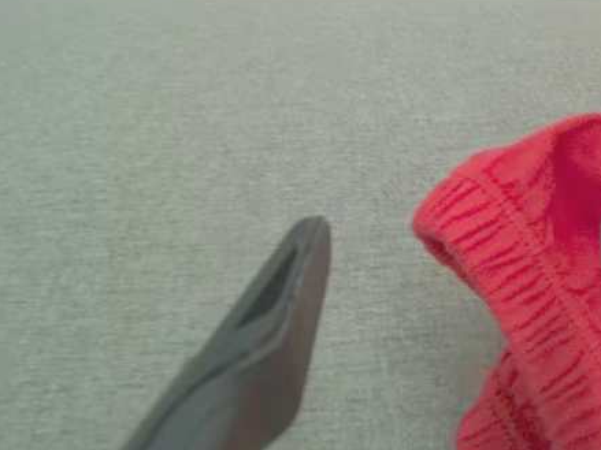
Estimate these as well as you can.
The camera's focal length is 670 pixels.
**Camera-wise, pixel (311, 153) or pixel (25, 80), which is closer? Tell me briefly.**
Pixel (311, 153) is the nearer one.

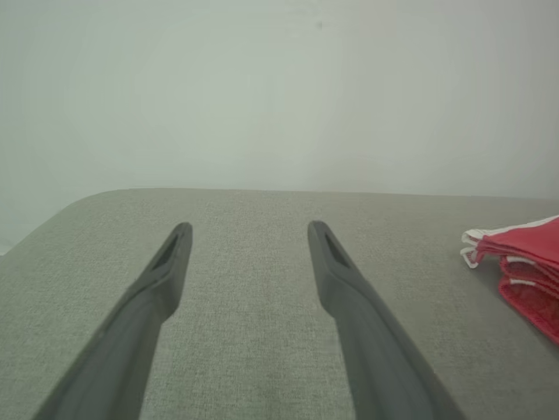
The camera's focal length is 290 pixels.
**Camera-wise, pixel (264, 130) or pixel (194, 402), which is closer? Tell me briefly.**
Pixel (194, 402) is the nearer one.

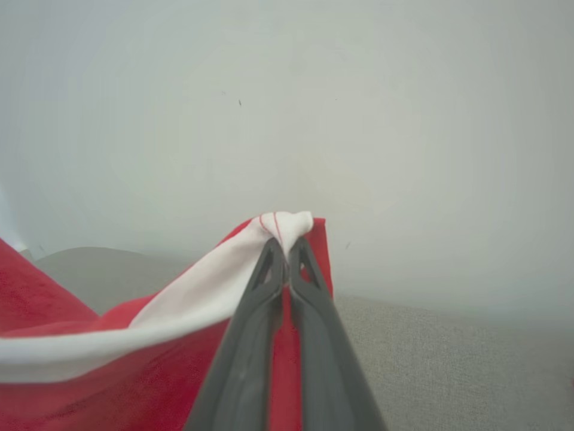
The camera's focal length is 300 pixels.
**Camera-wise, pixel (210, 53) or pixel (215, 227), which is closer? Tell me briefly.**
Pixel (210, 53) is the nearer one.

